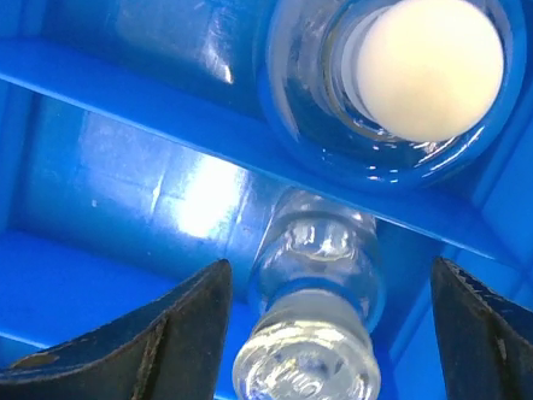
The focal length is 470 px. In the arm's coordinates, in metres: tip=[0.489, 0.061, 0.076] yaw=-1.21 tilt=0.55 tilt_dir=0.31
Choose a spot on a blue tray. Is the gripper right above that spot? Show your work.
Blue tray: pixel (113, 162)
Where the gripper would land: (330, 270)
Error right in the picture ≈ -0.086 m
Error up in the picture ≈ 0.023 m
Picture right, in the arm's axes = (cos(yaw), sin(yaw)) = (cos(-1.21), sin(-1.21)) = (0.353, -0.936)
Picture up, in the arm's axes = (-sin(yaw), cos(yaw)) = (0.936, 0.353)
Move = error right × picture right + error up × picture up = -0.086 × (0.353, -0.936) + 0.023 × (0.936, 0.353) = (-0.009, 0.089) m
Target = tip + move = (0.489, 0.061) + (-0.009, 0.089) = (0.480, 0.150) m
Distance to move = √((-0.009)² + 0.089²) = 0.089 m
Lined up (within 0.02 m)? 0.089 ≥ 0.02, so no
